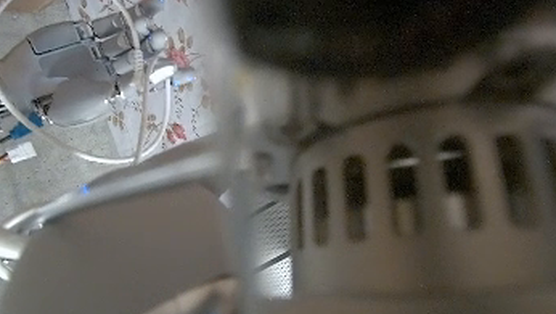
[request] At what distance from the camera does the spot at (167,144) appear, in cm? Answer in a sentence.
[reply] The z-distance from the camera to the spot at (167,144) is 71.4 cm.
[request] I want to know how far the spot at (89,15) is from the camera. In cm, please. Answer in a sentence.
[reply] In this image, the depth of the spot at (89,15) is roughly 75.5 cm.
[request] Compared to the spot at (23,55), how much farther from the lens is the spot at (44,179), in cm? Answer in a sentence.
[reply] In this image, the spot at (44,179) is behind the spot at (23,55) by roughly 38.1 cm.
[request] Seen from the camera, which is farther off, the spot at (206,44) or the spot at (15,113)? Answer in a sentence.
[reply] Out of the spot at (206,44) and the spot at (15,113), the one further from the camera is the spot at (206,44).
